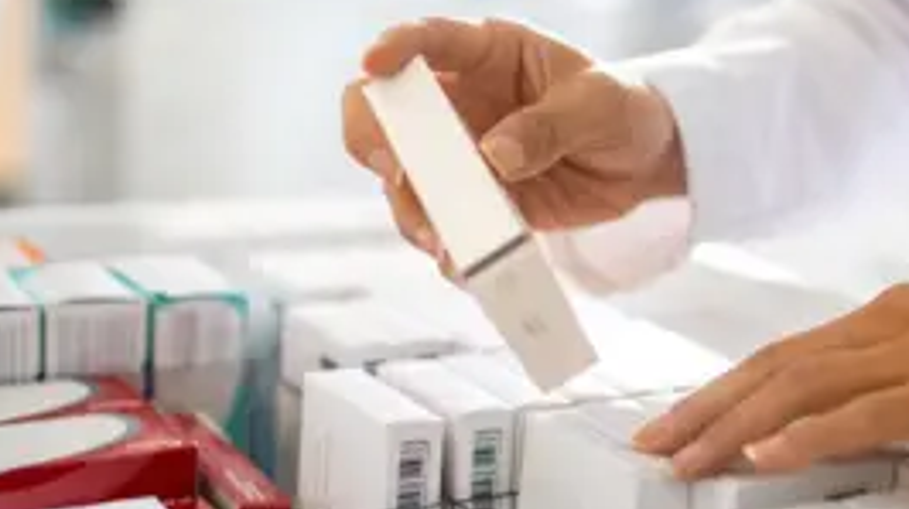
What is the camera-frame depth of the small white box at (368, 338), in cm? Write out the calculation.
Opposite edges: (281, 371), (455, 332)
True size across the view ≈ 8.3 cm
Size in the image = √((455 − 281)² + (371 − 332)²) = 178 px
Focal length ≈ 1730 px
Depth = focal length × true size / size in the image = 1730 × 8.3 / 178 = 80.7 cm
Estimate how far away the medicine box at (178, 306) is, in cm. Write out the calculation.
Opposite edges: (109, 263), (243, 358)
True size across the view ≈ 7.8 cm
Size in the image = √((243 − 109)² + (358 − 263)²) = 164 px
Depth = focal length × true size / size in the image = 1730 × 7.8 / 164 = 82.3 cm
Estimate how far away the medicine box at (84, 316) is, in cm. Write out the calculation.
Opposite edges: (23, 271), (141, 388)
True size across the view ≈ 7.6 cm
Size in the image = √((141 − 23)² + (388 − 271)²) = 166 px
Depth = focal length × true size / size in the image = 1730 × 7.6 / 166 = 79.2 cm
